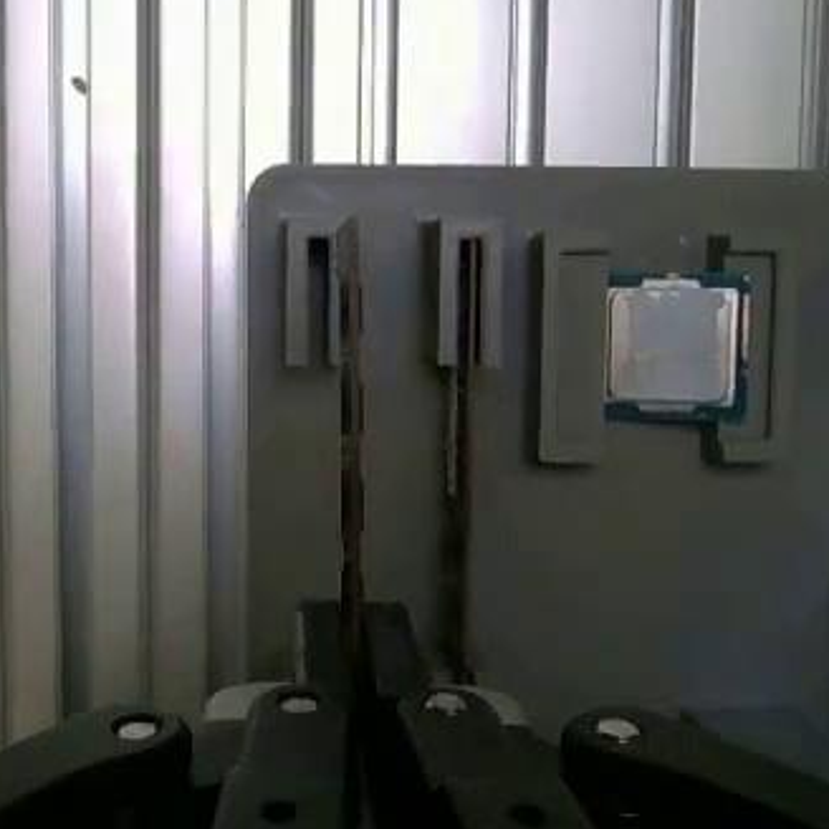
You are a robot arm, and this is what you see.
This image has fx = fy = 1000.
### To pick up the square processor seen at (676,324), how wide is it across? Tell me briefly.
Approximately 3.3cm.

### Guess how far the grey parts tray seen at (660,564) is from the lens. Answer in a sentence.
It's about 26.1cm away.

